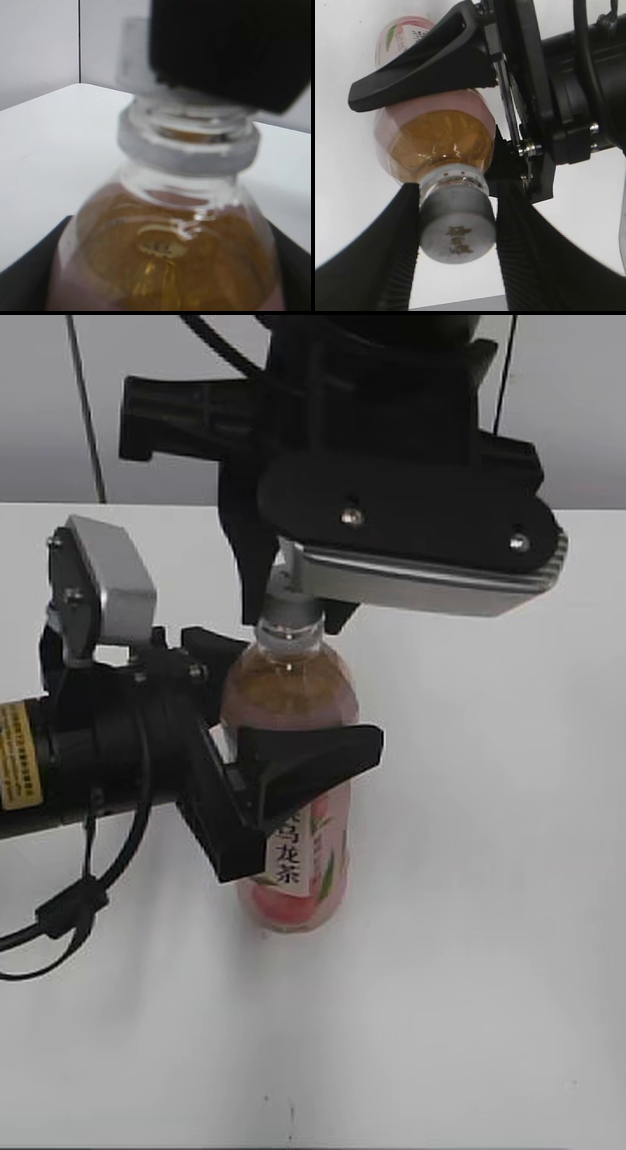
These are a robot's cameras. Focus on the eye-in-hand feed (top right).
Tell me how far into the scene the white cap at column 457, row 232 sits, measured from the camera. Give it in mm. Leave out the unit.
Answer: 111
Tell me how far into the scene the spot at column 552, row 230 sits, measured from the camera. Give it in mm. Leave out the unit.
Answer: 88
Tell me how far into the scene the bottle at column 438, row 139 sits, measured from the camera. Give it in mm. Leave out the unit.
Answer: 133
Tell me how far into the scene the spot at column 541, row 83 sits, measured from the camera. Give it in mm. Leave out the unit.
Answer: 135
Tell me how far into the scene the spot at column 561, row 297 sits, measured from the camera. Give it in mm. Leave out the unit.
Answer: 59
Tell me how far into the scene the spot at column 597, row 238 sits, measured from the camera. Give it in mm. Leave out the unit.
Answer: 522
